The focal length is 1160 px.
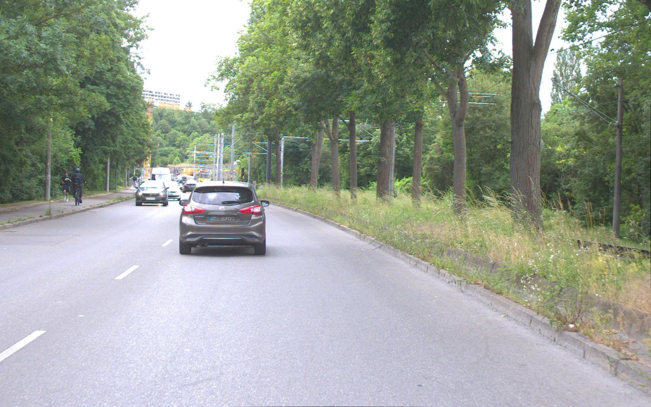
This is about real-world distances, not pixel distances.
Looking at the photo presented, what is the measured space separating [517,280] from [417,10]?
9.02m

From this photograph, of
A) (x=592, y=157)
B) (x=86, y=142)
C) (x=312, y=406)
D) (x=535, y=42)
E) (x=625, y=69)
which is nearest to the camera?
(x=312, y=406)

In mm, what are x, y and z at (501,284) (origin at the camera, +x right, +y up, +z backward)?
(2328, -1099, -15132)

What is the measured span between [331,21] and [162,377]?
59.0 feet

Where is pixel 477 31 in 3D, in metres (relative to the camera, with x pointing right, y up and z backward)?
(3.20, 3.46, -24.04)

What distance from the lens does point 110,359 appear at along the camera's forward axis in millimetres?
9876

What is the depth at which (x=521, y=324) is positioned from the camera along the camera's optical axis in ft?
41.3

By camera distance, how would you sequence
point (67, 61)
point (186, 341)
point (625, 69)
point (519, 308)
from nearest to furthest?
point (186, 341)
point (519, 308)
point (67, 61)
point (625, 69)

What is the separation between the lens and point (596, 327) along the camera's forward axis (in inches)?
429

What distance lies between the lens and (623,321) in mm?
10675

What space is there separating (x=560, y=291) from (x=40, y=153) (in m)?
50.2

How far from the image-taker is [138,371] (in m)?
9.22

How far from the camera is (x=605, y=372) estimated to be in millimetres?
9461

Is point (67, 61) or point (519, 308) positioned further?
point (67, 61)

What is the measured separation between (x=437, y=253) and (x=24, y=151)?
3629 centimetres

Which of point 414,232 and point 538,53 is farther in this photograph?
point 414,232

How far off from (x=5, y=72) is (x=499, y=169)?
4578cm

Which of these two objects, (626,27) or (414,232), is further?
(626,27)

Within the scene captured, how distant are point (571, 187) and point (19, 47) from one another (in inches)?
1666

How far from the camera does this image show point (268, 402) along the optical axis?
26.1 ft

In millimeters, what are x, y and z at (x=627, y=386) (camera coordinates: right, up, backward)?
(2303, -1406, -8804)

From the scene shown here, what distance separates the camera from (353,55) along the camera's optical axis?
2498 centimetres

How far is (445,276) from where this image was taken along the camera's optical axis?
747 inches
